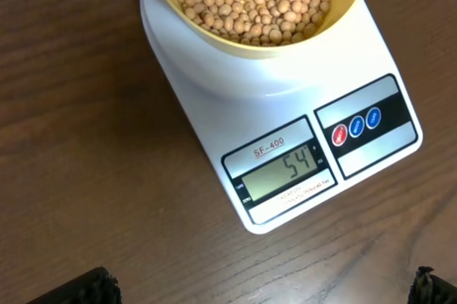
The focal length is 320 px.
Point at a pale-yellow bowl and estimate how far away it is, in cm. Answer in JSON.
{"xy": [253, 52], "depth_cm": 18.5}
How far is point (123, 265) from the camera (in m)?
0.226
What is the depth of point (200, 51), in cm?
20.1
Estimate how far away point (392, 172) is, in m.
0.256
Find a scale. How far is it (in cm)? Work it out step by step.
Pixel: (303, 120)
Endpoints: (192, 122), (376, 28)
Size in the image = sqrt((376 - 192)**2 + (122 - 28)**2) = 207 px
True size ~ 14.9 cm
Depth = focal length * true size / size in the image = 320 * 14.9 / 207 = 23.0 cm
